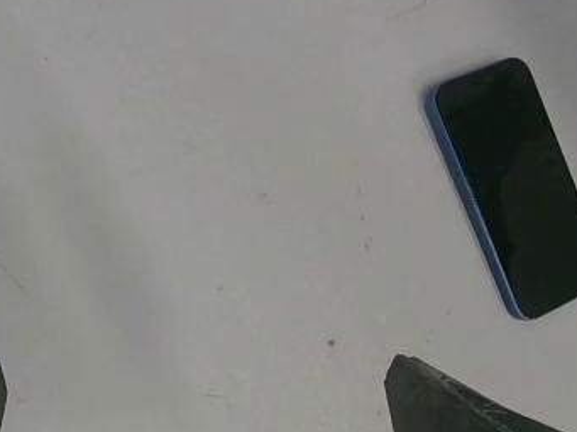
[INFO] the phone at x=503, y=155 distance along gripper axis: 21.9 cm.
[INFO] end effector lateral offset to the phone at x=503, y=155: Right 17.9 cm.
